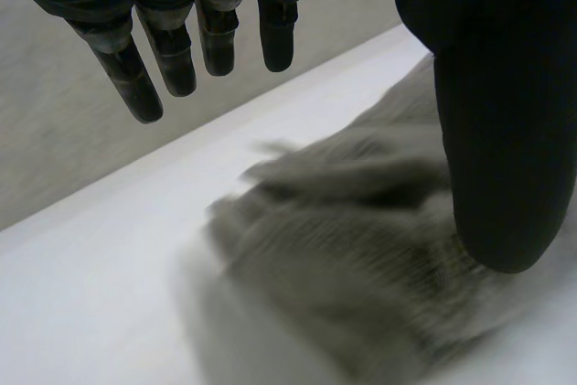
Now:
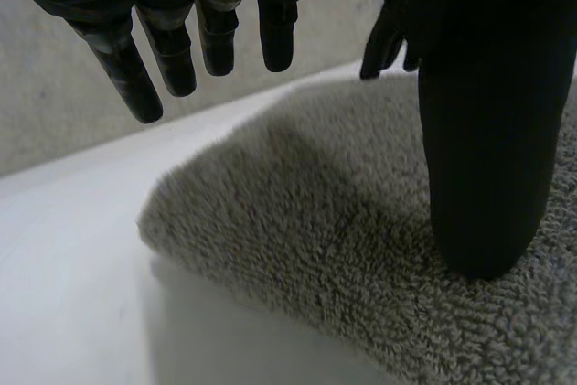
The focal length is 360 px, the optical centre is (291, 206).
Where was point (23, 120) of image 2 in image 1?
[31, 160]
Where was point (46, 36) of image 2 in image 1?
[42, 73]
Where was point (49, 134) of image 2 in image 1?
[59, 171]
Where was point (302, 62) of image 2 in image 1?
[297, 61]
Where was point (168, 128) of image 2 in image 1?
[175, 147]
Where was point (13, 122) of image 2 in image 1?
[22, 165]
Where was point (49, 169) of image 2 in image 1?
[64, 206]
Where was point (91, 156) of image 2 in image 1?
[104, 187]
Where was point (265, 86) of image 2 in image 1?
[265, 90]
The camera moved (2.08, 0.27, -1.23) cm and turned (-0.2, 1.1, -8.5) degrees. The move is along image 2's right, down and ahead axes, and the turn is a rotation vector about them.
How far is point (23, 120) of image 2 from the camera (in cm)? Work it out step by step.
Match in image 1: (31, 160)
Lens distortion: small
With the camera's turn undone = (31, 160) rotated by (0.2, -1.1, 8.5) degrees = (30, 119)
Disparity in x = 30 - 23 = 7 px, too small to triangulate
Depth by eye ≈ 57.0 cm
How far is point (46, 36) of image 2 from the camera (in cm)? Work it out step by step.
Match in image 1: (42, 73)
Lens distortion: small
With the camera's turn undone = (42, 73) rotated by (0.2, -1.1, 8.5) degrees = (54, 33)
Disparity in x = 54 - 46 = 8 px, too small to triangulate
Depth by eye ≈ 54.4 cm
